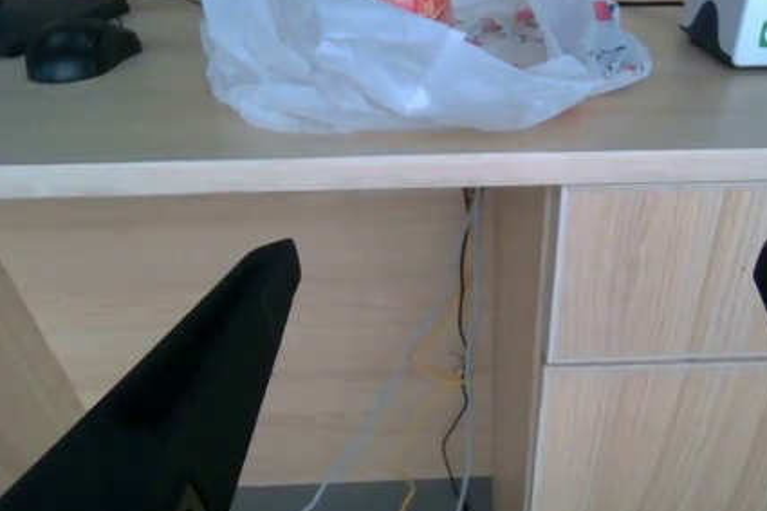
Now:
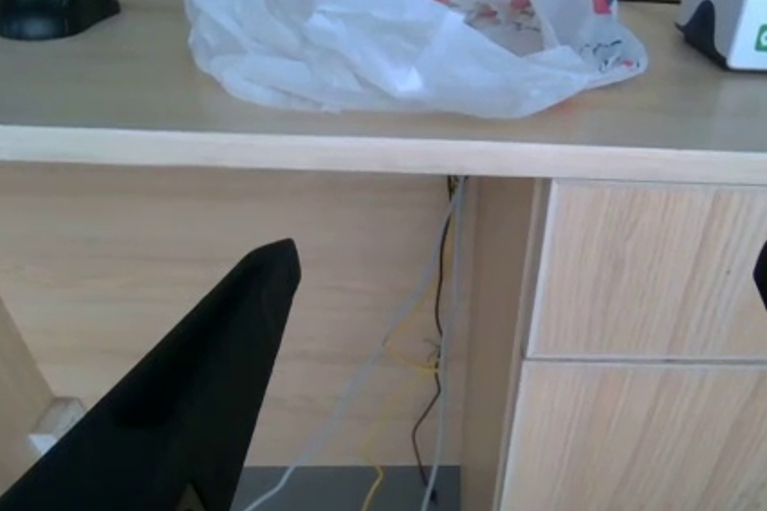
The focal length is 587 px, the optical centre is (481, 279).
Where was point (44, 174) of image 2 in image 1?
[76, 208]
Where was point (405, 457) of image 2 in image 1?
[435, 470]
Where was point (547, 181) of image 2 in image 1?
[557, 188]
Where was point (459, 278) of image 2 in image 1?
[480, 289]
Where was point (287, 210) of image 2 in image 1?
[312, 231]
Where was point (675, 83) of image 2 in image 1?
[681, 85]
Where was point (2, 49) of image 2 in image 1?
[36, 93]
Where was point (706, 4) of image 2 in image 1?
[708, 4]
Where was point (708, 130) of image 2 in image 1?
[714, 129]
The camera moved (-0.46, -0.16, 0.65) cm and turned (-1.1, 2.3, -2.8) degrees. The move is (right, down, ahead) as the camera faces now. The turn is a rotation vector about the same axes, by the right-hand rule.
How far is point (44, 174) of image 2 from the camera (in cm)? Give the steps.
In image 1: (76, 208)
Lens distortion: small
Without the rotation = (76, 208) rotated by (1.1, -2.3, 2.8) degrees = (43, 173)
Disparity in x = 43 - 44 = -1 px, too small to triangulate
Depth by eye: about 79.0 cm
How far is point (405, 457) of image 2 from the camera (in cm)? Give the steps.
In image 1: (435, 470)
Lens distortion: small
Without the rotation = (435, 470) rotated by (1.1, -2.3, 2.8) degrees = (403, 455)
Disparity in x = 403 - 405 = -2 px, too small to triangulate
Depth by eye: about 118.7 cm
